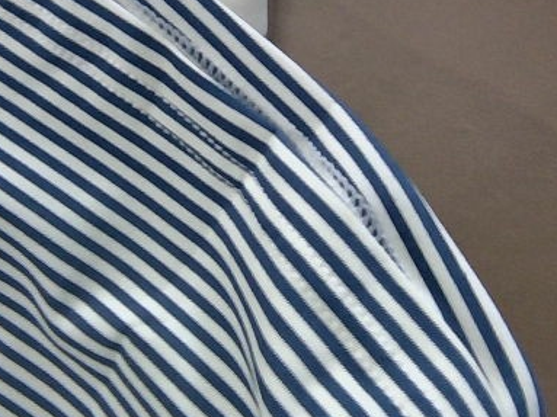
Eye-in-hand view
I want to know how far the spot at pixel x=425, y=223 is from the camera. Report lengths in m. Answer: 0.182 metres.
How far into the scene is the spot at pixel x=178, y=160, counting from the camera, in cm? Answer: 19.0 centimetres.
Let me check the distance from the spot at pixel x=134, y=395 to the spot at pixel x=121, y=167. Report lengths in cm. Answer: 6.5 centimetres.
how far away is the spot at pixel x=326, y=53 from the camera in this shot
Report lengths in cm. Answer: 19.2 centimetres.
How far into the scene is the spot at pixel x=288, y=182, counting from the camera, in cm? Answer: 18.1 centimetres.
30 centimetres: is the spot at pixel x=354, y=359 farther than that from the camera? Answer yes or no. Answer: No.
